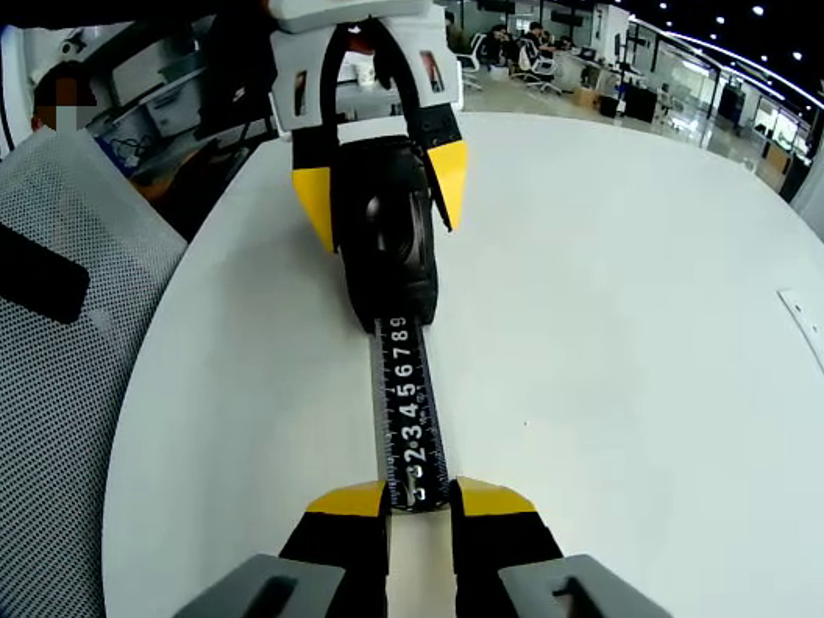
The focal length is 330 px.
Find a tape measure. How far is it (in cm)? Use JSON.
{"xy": [408, 412], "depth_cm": 13.5}
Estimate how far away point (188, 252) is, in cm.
25.0
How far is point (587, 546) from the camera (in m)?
0.101
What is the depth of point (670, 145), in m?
0.428
